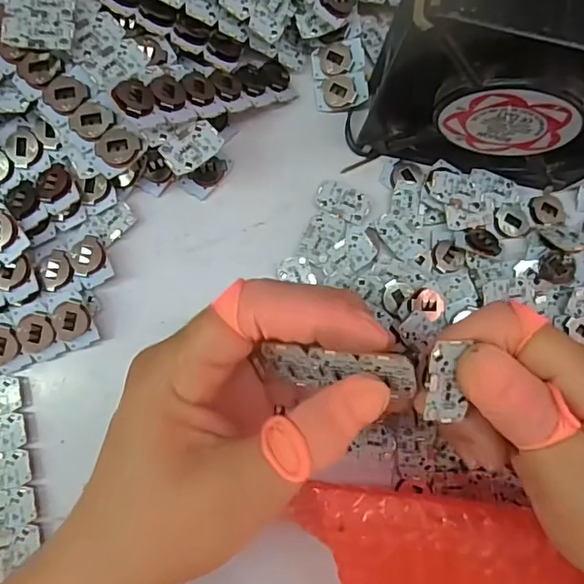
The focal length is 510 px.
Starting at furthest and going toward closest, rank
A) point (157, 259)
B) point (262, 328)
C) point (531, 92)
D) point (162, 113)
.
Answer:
point (157, 259) → point (162, 113) → point (531, 92) → point (262, 328)

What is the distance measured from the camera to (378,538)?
200 millimetres

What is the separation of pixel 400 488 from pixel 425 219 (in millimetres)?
143

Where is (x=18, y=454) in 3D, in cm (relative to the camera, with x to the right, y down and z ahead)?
(-13.6, 8.1, 25.2)

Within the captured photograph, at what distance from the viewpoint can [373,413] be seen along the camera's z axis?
0.559ft

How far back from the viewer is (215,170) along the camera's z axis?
27.9 cm

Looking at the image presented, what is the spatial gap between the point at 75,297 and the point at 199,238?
0.070m

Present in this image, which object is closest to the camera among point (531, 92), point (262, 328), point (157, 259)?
point (262, 328)

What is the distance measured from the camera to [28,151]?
261 millimetres

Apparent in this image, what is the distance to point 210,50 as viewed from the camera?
26.1 cm

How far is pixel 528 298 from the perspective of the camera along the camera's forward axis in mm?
270

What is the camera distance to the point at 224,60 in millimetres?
263

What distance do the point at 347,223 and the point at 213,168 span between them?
3.14 inches

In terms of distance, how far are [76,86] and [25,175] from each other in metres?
0.056

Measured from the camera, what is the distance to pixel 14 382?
0.849ft

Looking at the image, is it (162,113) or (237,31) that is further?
(237,31)

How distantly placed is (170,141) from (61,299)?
95mm

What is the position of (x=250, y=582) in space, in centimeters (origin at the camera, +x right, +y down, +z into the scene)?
(-2.1, 14.6, 25.4)

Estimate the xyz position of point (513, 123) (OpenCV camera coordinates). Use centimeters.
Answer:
(9.9, -7.5, 22.7)

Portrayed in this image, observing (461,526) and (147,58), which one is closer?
(461,526)

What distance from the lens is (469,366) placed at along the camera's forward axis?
172 mm

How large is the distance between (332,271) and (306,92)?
4.18 inches
